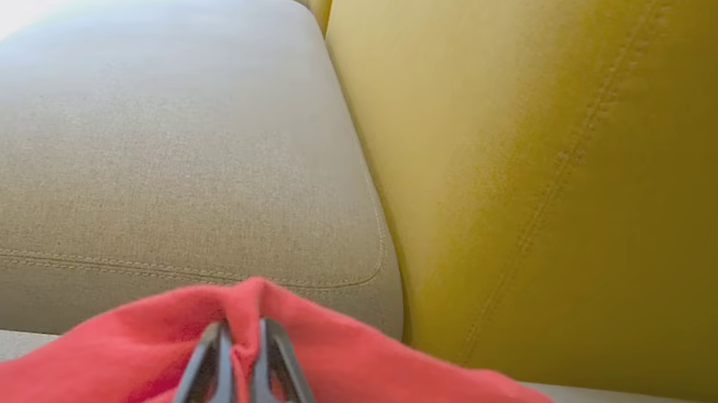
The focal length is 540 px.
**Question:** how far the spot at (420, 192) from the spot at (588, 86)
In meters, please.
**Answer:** about 0.210 m

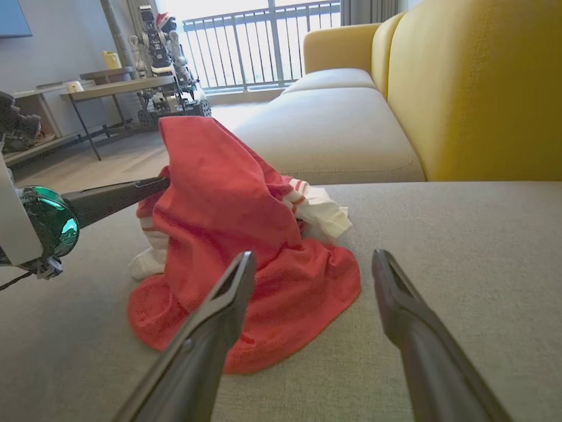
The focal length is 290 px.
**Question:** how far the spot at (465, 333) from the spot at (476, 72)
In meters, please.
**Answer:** about 0.398 m

